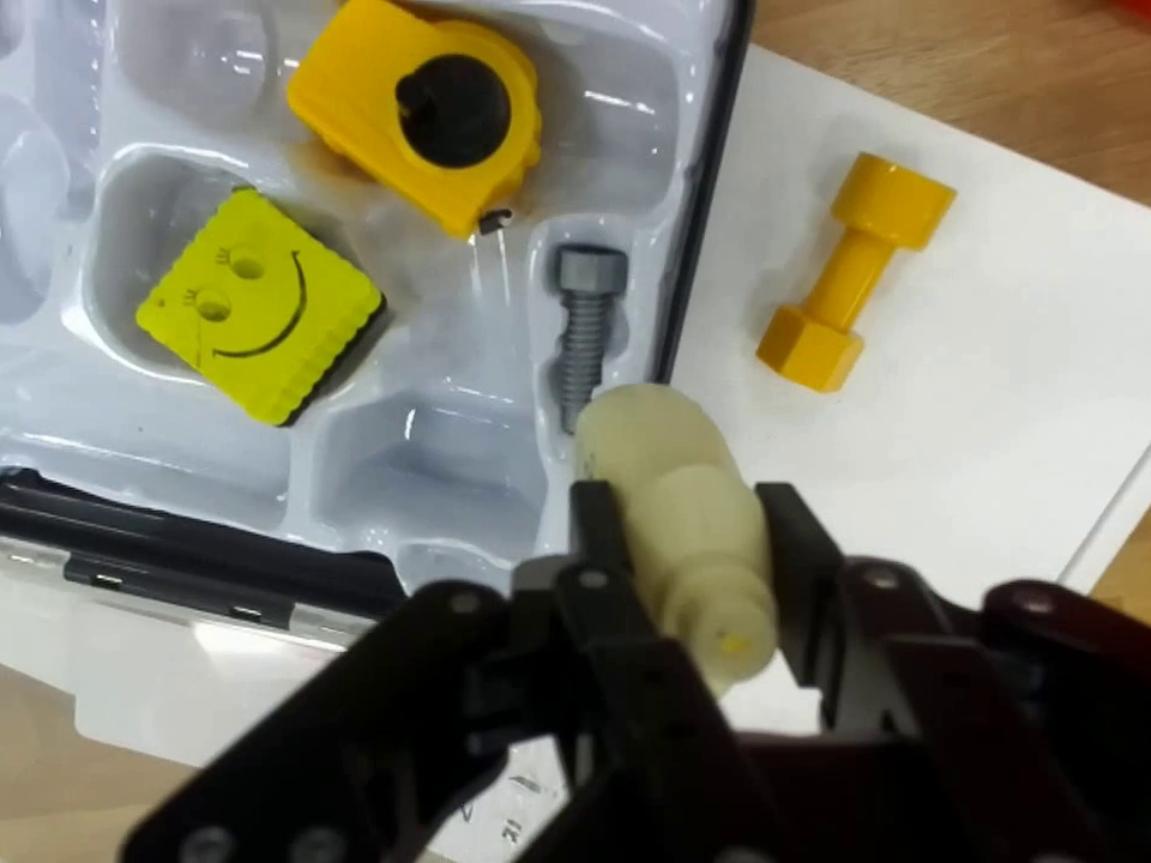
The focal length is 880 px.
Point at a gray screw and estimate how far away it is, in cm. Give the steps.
Position in the image: (586, 324)
Endpoints: (571, 433), (593, 246)
Apparent span = √((593 − 571)² + (433 − 246)²) = 188 px
True span ≈ 5.2 cm
Depth = focal length × true span / apparent span = 880 × 5.2 / 188 = 24.3 cm
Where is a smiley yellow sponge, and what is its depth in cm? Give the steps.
Position in the image: (267, 305)
Endpoints: (186, 248), (335, 367)
Apparent span = √((335 − 186)² + (367 − 248)²) = 191 px
True span ≈ 5.2 cm
Depth = focal length × true span / apparent span = 880 × 5.2 / 191 = 24.0 cm
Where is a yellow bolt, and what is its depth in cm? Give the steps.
Position in the image: (849, 283)
Endpoints: (798, 381), (909, 170)
Apparent span = √((909 − 798)² + (381 − 170)²) = 238 px
True span ≈ 6.6 cm
Depth = focal length × true span / apparent span = 880 × 6.6 / 238 = 24.4 cm
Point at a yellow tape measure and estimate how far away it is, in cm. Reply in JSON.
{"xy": [374, 96], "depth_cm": 23.6}
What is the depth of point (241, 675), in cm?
34.7
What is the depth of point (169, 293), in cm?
24.4
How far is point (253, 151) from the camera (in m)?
0.242
